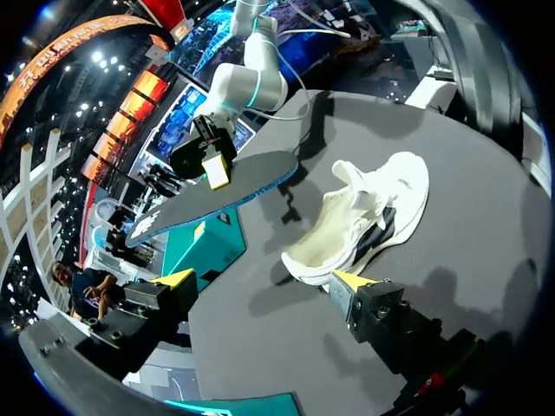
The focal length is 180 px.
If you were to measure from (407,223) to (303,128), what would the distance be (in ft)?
1.693

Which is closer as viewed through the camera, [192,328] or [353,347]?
[353,347]

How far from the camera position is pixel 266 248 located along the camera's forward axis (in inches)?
18.03

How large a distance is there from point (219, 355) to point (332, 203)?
1.575 ft

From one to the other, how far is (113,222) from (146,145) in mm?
2670

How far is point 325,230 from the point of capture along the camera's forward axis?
0.873 ft

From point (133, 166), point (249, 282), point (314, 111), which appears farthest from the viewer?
point (133, 166)

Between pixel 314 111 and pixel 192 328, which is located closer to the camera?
pixel 192 328

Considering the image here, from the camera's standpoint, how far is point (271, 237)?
1.527ft

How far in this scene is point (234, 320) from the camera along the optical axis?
0.401 meters

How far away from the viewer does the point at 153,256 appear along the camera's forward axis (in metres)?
4.487

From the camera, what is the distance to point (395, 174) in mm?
225

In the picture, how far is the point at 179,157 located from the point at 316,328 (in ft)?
1.235

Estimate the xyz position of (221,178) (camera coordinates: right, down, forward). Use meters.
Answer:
(-0.055, -0.031, 0.200)

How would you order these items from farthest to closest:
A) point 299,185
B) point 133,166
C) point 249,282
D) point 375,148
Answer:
1. point 133,166
2. point 299,185
3. point 249,282
4. point 375,148

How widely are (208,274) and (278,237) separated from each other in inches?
10.36

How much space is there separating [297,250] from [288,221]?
19.7 cm

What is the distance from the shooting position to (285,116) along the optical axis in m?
0.786

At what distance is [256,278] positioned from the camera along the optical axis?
1.407 feet

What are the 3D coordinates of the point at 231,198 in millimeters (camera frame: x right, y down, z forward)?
(-37, -8, 176)

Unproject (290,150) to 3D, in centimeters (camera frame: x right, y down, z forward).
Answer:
(7.0, -19.3, 60.5)

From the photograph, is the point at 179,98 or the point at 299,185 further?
the point at 179,98

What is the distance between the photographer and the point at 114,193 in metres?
4.857
